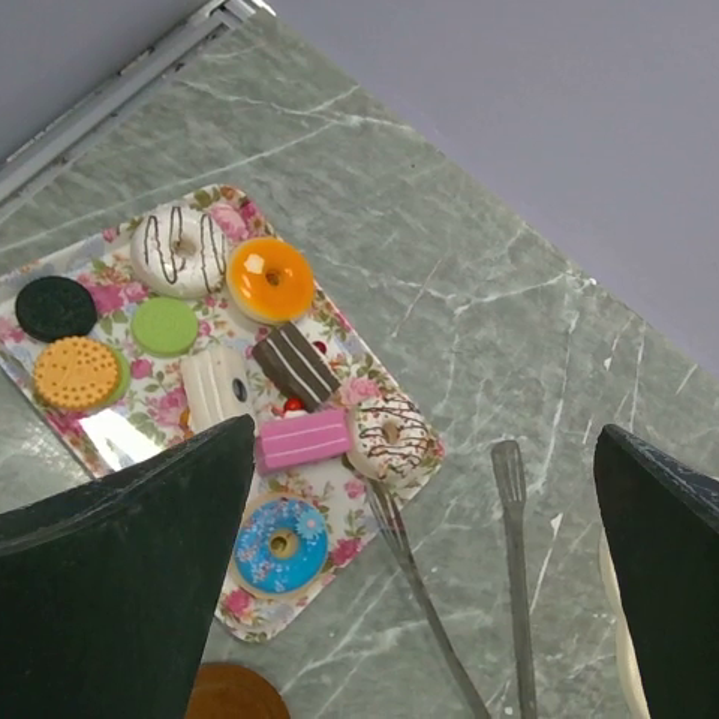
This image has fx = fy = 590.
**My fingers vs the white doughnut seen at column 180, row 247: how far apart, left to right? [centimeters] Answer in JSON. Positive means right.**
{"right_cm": -19.0}

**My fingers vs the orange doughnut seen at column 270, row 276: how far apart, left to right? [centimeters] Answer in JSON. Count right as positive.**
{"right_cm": -13.5}

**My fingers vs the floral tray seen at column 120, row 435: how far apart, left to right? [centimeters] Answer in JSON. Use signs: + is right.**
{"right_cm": -21.5}

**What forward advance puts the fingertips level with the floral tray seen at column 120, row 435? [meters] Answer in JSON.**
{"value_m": 0.128}

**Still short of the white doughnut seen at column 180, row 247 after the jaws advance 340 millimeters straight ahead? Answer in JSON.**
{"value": false}

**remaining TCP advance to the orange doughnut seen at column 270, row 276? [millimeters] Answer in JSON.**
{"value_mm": 260}

